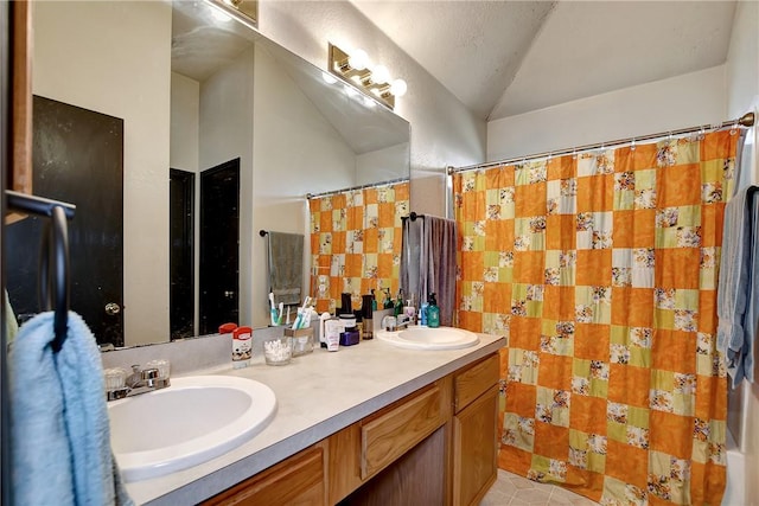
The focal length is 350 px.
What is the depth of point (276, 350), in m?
1.17
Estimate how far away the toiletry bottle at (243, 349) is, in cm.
112.9
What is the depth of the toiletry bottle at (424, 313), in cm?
188.6
